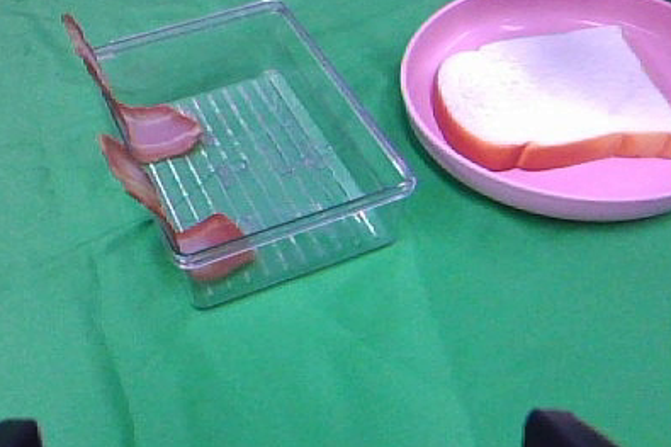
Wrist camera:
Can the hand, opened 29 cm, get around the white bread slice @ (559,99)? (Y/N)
Y.

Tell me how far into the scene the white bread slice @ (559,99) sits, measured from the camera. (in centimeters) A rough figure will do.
~50 cm.

